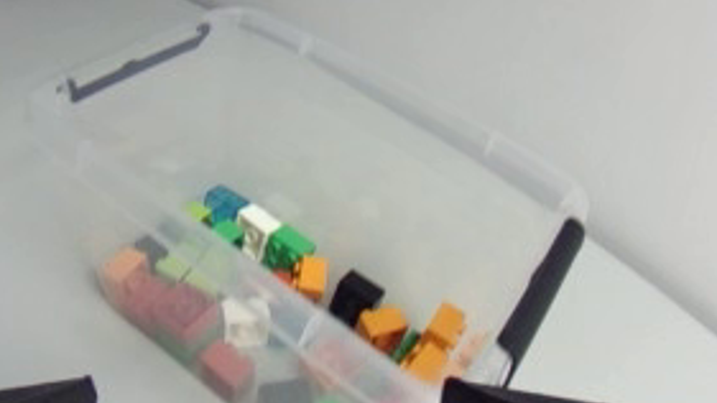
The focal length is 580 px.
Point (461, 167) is 152 mm above the work surface.
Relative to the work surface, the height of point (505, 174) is 163 mm.
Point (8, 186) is 0 mm above the work surface.
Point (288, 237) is 34 mm above the work surface.
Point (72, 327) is 0 mm above the work surface.
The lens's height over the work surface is 354 mm.
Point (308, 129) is 119 mm above the work surface.
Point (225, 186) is 32 mm above the work surface.
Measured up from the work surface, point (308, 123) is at 123 mm.
